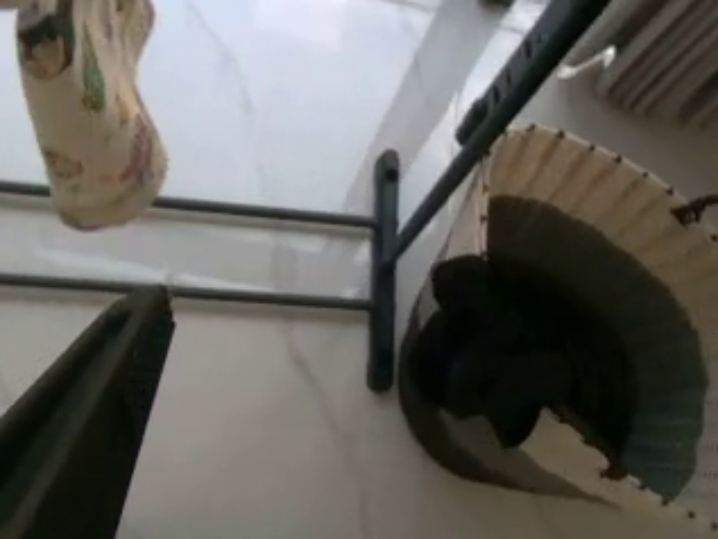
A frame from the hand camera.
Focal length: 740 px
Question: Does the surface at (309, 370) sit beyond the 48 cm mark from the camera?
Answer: yes

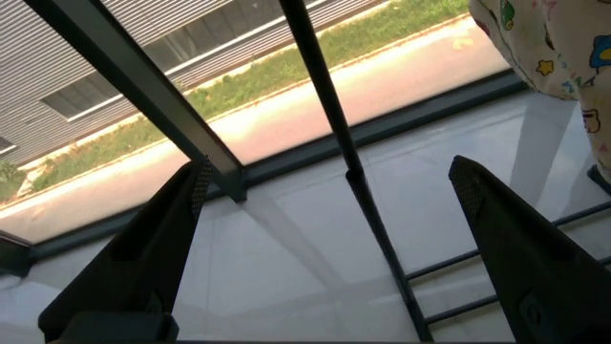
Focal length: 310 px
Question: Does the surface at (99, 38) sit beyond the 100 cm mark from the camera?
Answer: no

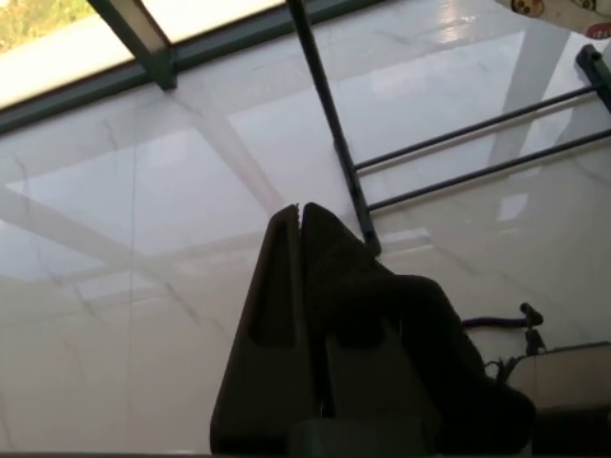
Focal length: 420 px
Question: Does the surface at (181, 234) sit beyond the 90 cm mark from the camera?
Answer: yes

